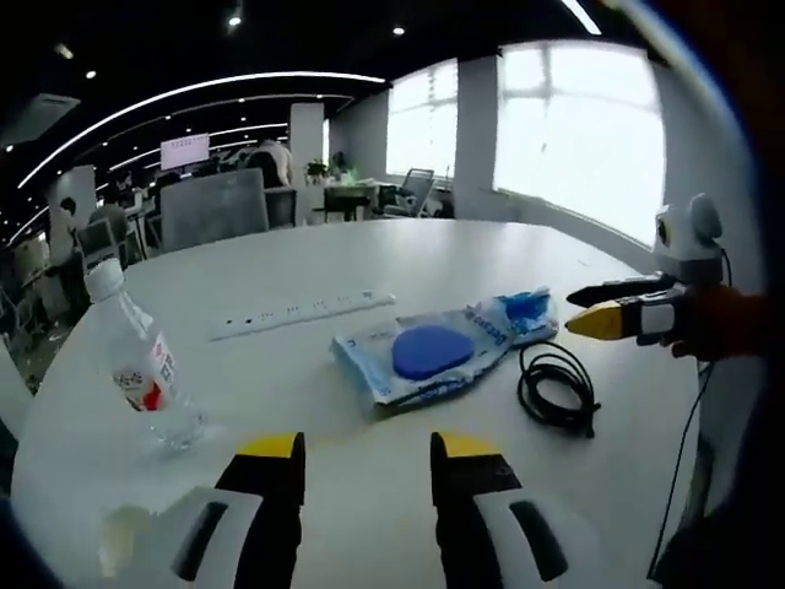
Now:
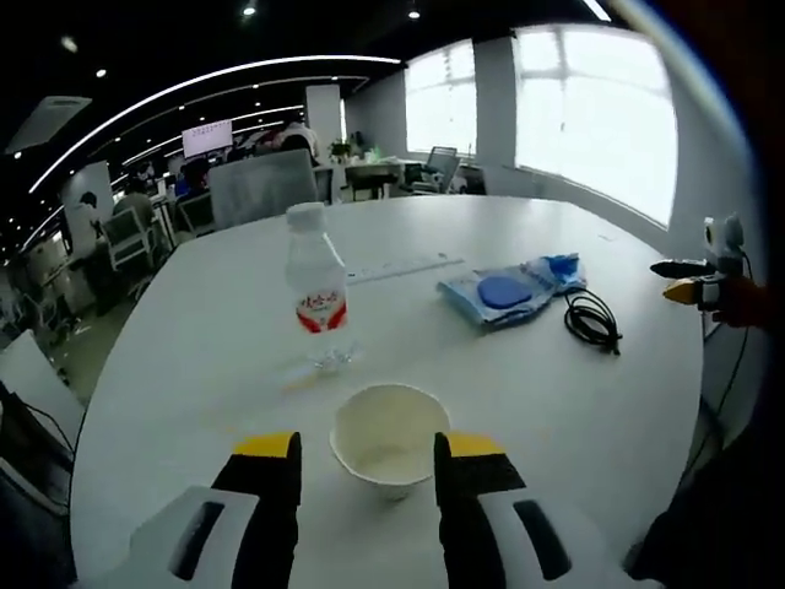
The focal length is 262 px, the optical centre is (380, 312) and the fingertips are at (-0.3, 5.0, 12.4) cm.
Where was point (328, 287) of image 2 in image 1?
[131, 366]
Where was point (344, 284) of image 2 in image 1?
[154, 358]
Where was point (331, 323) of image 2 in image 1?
[148, 404]
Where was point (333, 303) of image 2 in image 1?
[139, 384]
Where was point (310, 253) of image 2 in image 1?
[114, 324]
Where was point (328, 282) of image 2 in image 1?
[132, 359]
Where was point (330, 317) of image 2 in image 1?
[143, 398]
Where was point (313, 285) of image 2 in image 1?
[123, 362]
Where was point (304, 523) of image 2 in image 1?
out of view
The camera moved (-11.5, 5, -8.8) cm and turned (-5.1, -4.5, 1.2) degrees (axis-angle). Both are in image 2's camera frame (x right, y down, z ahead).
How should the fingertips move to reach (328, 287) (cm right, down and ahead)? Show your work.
In image 1: (131, 366)
Lens distortion: too large to triangulate
Depth by eye ≈ 23.2 cm
Right of the camera = (x - centre x) × depth / focal length = (328 - 380) × 23.2 / 262 = -4.6 cm
Down from the camera = (y - centre y) × depth / focal length = (287 - 312) × 23.2 / 262 = -2.2 cm
Offset = (right, down, depth) - fingertips = (-4.6, -2.2, 23.2) - (-0.3, 5.0, 12.4) = (-4.3, -7.2, 10.8) cm
Between the fingers? no
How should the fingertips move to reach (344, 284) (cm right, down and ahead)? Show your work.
In image 1: (154, 358)
Lens distortion: too large to triangulate
Depth by eye ≈ 24.3 cm
Right of the camera = (x - centre x) × depth / focal length = (344 - 380) × 24.3 / 262 = -3.3 cm
Down from the camera = (y - centre y) × depth / focal length = (284 - 312) × 24.3 / 262 = -2.6 cm
Offset = (right, down, depth) - fingertips = (-3.3, -2.6, 24.3) - (-0.3, 5.0, 12.4) = (-3.0, -7.6, 11.9) cm
Between the fingers? no
